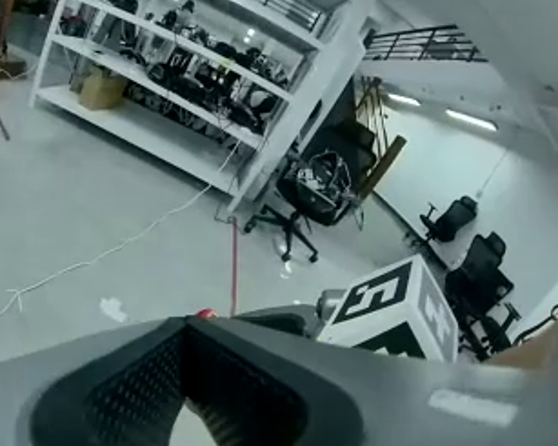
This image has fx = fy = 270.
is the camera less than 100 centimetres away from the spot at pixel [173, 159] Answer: No.
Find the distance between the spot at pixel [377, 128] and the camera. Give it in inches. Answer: It's about 230.2 inches away.
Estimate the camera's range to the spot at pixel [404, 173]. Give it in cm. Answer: It's about 602.3 centimetres away.
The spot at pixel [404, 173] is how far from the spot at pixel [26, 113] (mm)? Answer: Just about 6523 millimetres.
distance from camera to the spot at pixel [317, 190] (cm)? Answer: 184.5 centimetres from the camera.
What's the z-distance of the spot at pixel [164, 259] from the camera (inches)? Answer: 52.1 inches or so.
